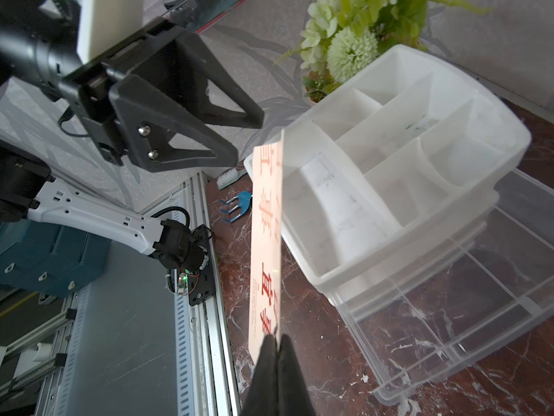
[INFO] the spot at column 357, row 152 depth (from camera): 283 mm
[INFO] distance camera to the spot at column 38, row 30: 164 mm
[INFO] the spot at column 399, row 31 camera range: 309 mm
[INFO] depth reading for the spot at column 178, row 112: 150 mm
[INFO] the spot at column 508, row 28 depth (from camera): 451 mm
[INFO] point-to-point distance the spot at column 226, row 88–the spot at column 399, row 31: 271 mm
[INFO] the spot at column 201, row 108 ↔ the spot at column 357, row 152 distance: 182 mm
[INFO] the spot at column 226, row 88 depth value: 180 mm
